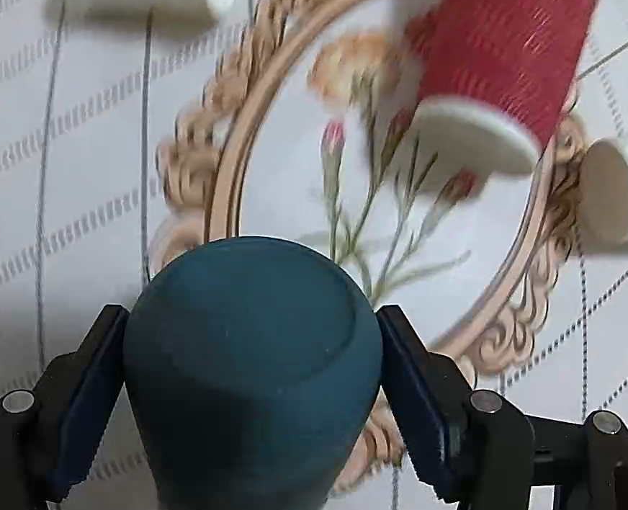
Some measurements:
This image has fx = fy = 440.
Question: the depth at pixel (455, 297)? I need it in m.
Answer: Approximately 0.206 m.

Question: the depth at pixel (534, 506)? I need it in m.
Answer: Approximately 0.199 m.

Question: the depth at pixel (366, 72)? I need it in m.
Answer: Approximately 0.212 m.

